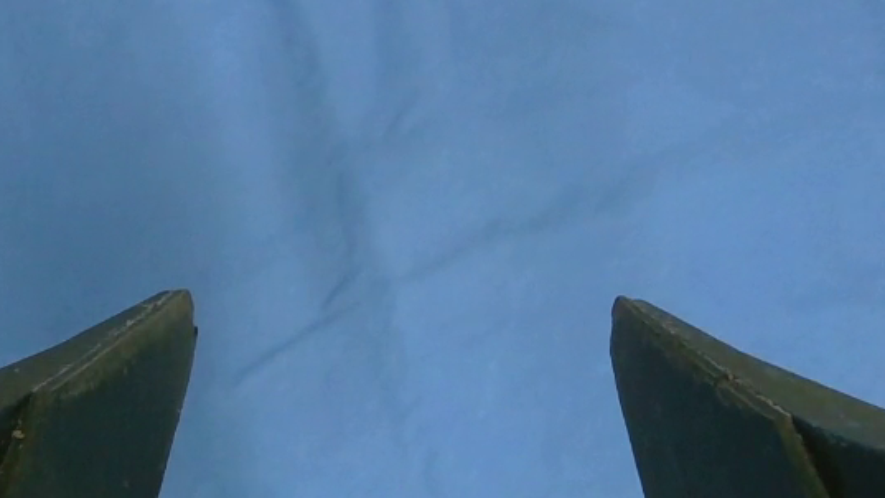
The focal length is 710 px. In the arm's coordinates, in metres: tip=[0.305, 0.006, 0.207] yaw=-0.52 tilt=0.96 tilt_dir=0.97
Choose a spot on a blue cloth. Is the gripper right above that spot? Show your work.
Blue cloth: at (234, 63)
Where the gripper would land: (359, 298)
Error right in the picture ≈ -0.059 m
Error up in the picture ≈ 0.109 m
Picture right, in the arm's axes = (cos(yaw), sin(yaw)) = (cos(-0.52), sin(-0.52)) = (0.868, -0.497)
Picture up, in the arm's axes = (-sin(yaw), cos(yaw)) = (0.497, 0.868)
Move = error right · picture right + error up · picture up = -0.059 · (0.868, -0.497) + 0.109 · (0.497, 0.868) = (0.003, 0.124) m
Goal = tip + move = (0.305, 0.006) + (0.003, 0.124) = (0.308, 0.130) m
Distance to move = √(0.003² + 0.124²) = 0.124 m
Lined up (within 0.02 m)? 0.124 ≥ 0.02, so no
